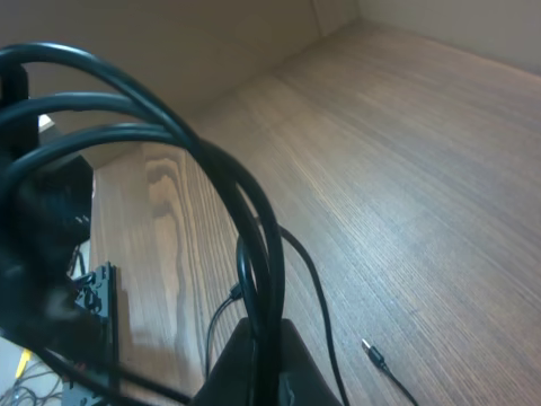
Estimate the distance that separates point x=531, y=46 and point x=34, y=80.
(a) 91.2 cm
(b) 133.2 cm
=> a
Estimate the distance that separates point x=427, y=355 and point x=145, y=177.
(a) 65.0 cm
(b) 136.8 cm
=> a
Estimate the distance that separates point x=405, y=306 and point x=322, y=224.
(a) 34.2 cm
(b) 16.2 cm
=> b
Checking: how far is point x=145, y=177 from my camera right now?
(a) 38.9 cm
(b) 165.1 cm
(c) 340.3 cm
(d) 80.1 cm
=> d
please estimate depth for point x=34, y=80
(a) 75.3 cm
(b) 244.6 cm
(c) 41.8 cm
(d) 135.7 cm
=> a
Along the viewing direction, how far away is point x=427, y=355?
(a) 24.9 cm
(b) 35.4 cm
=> b
